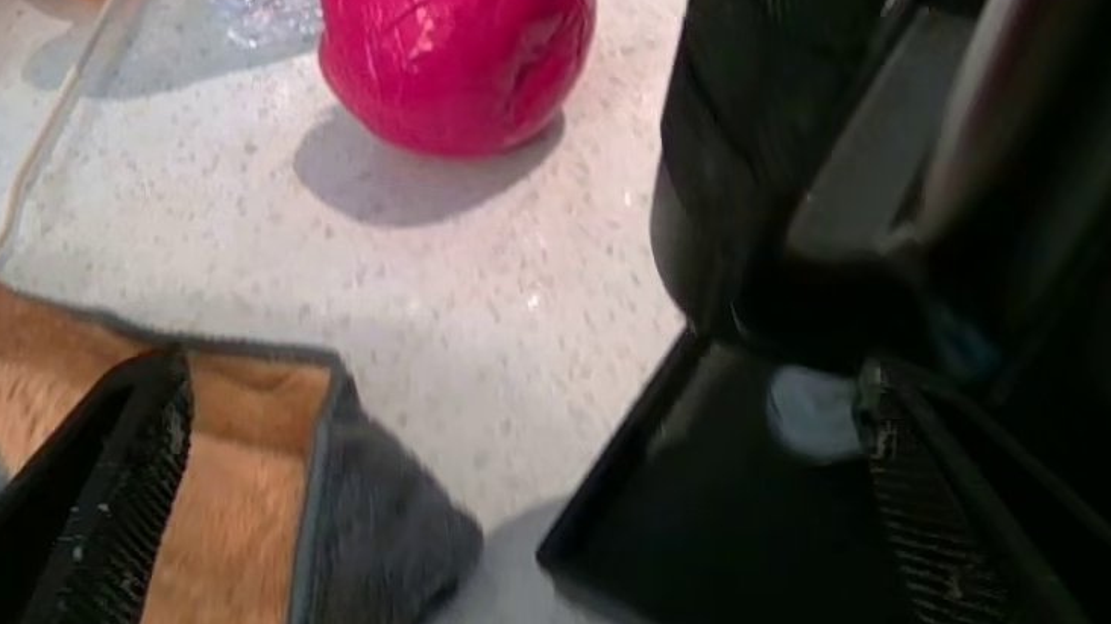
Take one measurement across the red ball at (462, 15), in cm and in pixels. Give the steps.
Real size ≈ 7.7 cm
Edges: (321, 15), (595, 15)
Size in pixels = 595 - 321 = 274 px
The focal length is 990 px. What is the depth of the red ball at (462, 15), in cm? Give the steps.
Depth = focal length · real size / size in pixels = 990 · 7.7 / 274 = 27.8 cm
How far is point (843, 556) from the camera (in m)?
0.218
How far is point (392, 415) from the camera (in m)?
0.259
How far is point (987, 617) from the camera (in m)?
0.097
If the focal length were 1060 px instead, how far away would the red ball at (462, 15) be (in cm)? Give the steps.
Depth = focal length · real size / size in pixels = 1060 · 7.7 / 274 = 29.8 cm
